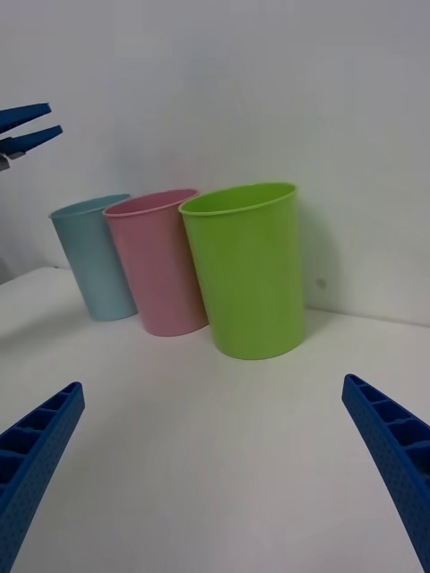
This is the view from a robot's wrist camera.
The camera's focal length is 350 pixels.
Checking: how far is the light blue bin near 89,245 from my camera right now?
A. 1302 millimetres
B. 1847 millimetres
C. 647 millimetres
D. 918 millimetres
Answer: C
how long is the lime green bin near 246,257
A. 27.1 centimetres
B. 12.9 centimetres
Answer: A
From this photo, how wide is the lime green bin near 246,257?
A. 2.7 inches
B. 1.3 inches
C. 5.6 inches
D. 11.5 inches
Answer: C
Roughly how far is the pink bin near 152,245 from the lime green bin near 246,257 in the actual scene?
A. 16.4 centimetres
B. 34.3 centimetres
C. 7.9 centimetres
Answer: A
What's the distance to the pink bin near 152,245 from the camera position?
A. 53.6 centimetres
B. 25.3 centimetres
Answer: A
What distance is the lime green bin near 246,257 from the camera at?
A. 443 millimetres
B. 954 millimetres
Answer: A
